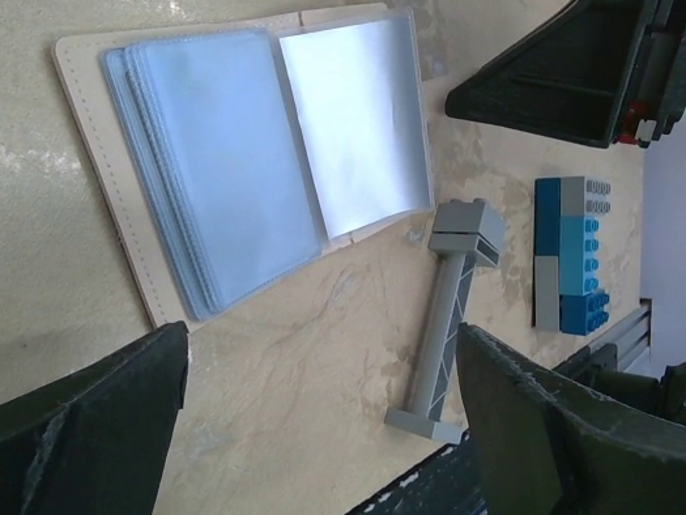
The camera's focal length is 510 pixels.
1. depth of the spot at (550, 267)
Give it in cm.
41.8
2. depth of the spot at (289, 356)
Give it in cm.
22.9
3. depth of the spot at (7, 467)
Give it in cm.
6.7
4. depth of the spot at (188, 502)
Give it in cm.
19.5
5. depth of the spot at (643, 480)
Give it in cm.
5.6
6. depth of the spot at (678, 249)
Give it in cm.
69.8
